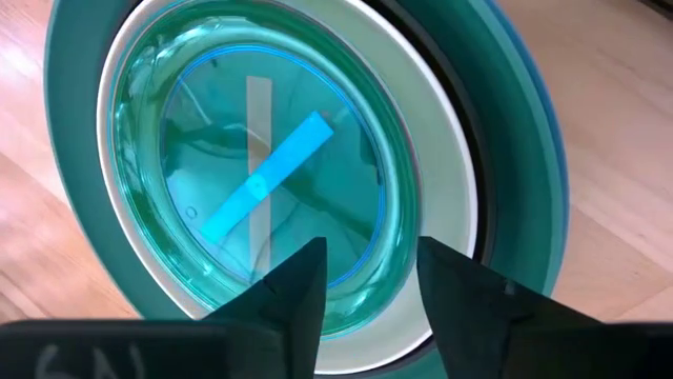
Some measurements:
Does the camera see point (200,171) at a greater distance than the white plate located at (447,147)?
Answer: Yep
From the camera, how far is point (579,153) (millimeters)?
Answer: 127 millimeters
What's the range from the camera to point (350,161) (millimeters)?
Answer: 141 millimeters
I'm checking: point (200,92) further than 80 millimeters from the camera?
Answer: Yep
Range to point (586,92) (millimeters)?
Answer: 119 millimeters
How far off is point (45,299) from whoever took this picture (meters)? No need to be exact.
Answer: 0.37 meters
